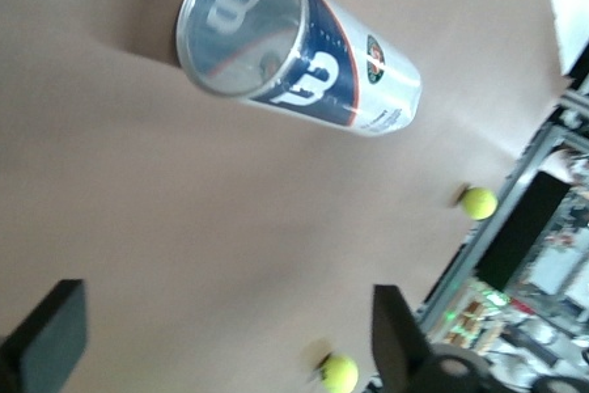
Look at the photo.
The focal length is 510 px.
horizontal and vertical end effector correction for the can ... 1.0 centimetres right / 9.5 centimetres up
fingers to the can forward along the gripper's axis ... 10.6 centimetres
